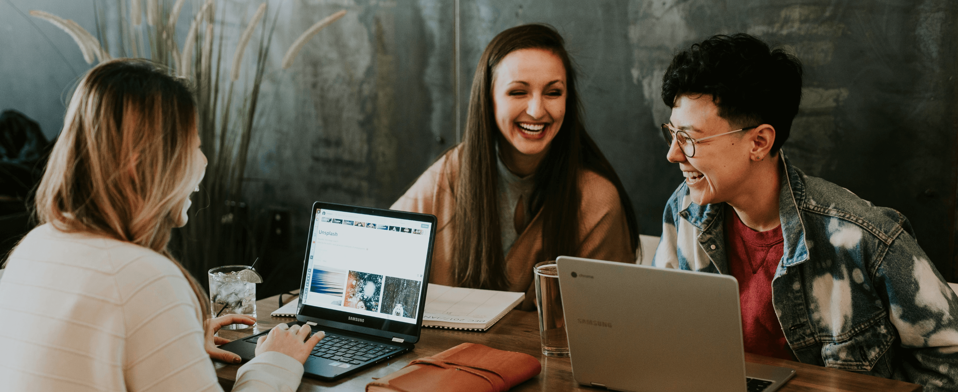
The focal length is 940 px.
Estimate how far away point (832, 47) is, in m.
1.878
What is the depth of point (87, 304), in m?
1.019
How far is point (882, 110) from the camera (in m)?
1.837
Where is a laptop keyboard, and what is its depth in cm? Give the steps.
Position in the image: (349, 348)
Edges: (249, 340), (395, 352)
Size in the image = √((395 − 249)² + (352 − 340)²) = 146 px
Actual size ≈ 20.3 cm
Depth = focal length × actual size / size in the image = 940 × 20.3 / 146 = 130.7 cm
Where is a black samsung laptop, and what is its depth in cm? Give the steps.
Position in the image: (360, 285)
Edges: (312, 376), (400, 211)
Size in the image = √((400 − 312)² + (376 − 211)²) = 187 px
Actual size ≈ 27.2 cm
Depth = focal length × actual size / size in the image = 940 × 27.2 / 187 = 136.7 cm
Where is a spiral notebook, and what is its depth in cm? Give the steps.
Position in the image: (452, 308)
Edges: (270, 313), (525, 296)
Size in the image = √((525 − 270)² + (313 − 296)²) = 256 px
Actual size ≈ 39.9 cm
Depth = focal length × actual size / size in the image = 940 × 39.9 / 256 = 146.5 cm
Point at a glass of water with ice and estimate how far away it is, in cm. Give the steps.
Position in the image: (233, 292)
Edges: (233, 329), (234, 265)
Size in the image = √((234 − 233)² + (329 − 265)²) = 64 px
Actual size ≈ 9.7 cm
Depth = focal length × actual size / size in the image = 940 × 9.7 / 64 = 142.5 cm
